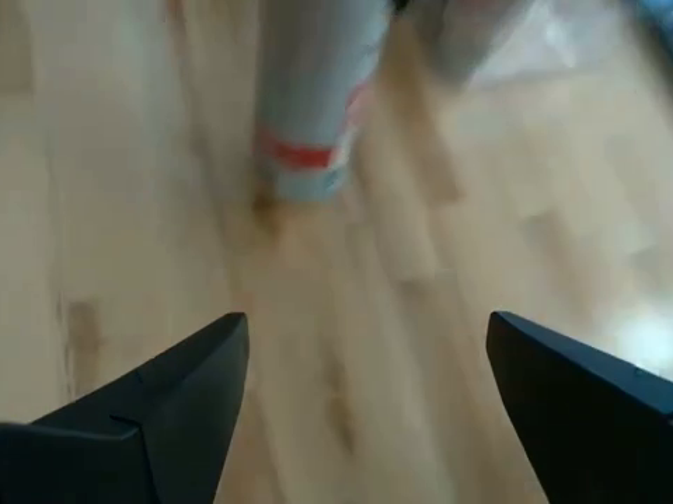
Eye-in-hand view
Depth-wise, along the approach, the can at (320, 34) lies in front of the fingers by 4.5 inches.
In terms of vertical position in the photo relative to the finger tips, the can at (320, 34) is further up.
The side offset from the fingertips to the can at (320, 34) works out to 0.6 inches left.
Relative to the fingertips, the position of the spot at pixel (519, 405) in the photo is lower.
